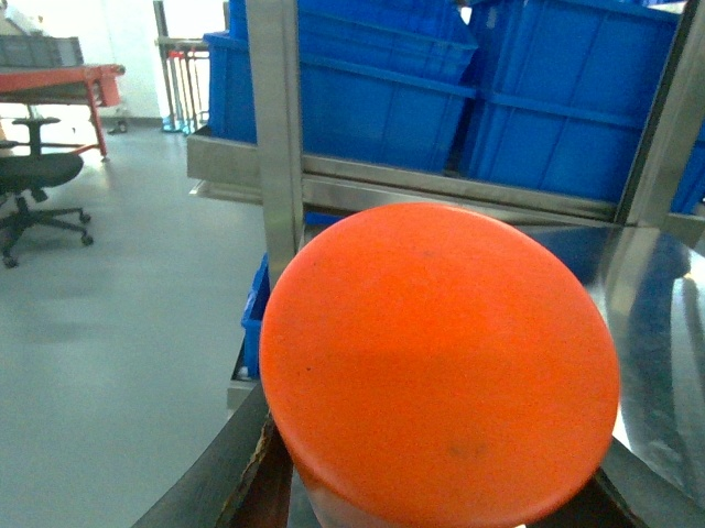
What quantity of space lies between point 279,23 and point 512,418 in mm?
657

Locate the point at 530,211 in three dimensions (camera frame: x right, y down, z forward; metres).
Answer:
(0.304, -0.111, 0.788)

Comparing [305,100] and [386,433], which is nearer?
[386,433]

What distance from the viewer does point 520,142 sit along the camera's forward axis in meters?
0.781

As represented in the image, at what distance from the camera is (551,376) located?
0.202 feet

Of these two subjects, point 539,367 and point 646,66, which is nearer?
point 539,367

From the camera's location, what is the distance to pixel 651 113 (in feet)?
2.311

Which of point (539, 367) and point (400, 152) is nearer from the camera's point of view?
point (539, 367)

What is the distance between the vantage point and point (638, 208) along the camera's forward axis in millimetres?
759

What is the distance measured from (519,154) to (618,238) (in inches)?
8.68

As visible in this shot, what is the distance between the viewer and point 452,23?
77.1 centimetres

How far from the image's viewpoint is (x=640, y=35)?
0.696 m

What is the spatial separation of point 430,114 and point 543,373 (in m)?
0.809

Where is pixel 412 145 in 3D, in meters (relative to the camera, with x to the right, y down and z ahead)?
(0.099, -0.242, 0.832)

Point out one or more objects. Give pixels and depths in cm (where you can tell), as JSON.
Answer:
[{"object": "capacitor", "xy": [440, 362], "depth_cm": 6.2}, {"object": "office chair", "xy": [39, 183]}]

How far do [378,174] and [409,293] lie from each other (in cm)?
71.9

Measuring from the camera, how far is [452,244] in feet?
0.215

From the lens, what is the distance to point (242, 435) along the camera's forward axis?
0.228 ft
